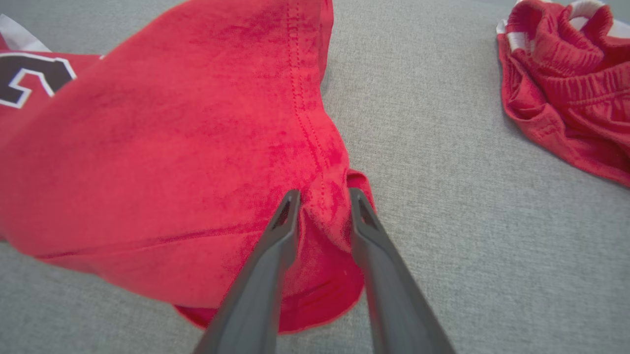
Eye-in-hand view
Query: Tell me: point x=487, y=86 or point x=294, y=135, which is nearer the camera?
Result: Point x=294, y=135
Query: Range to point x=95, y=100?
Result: 94 millimetres
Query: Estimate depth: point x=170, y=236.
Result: 91 millimetres
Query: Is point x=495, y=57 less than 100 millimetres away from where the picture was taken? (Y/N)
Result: N
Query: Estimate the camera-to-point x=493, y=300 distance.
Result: 115 millimetres
